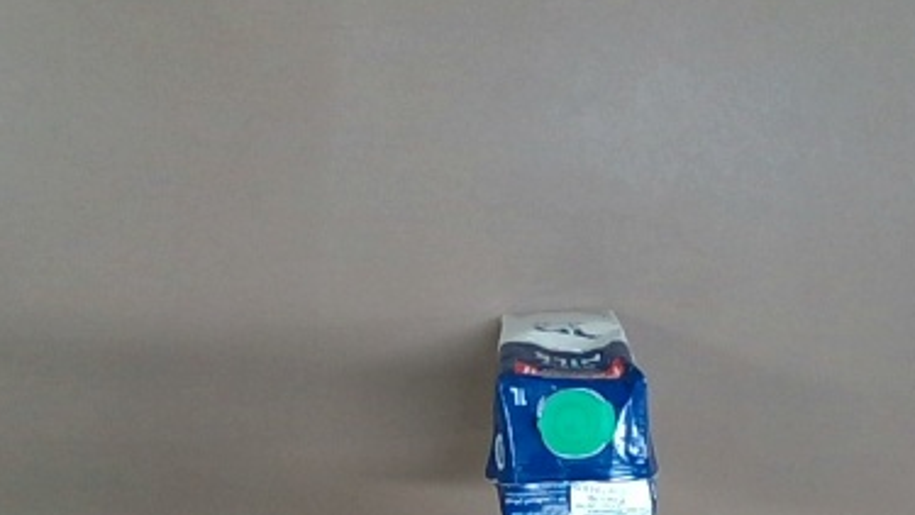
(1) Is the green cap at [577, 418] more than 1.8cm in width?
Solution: Yep
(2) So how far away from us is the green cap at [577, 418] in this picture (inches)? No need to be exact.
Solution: 18
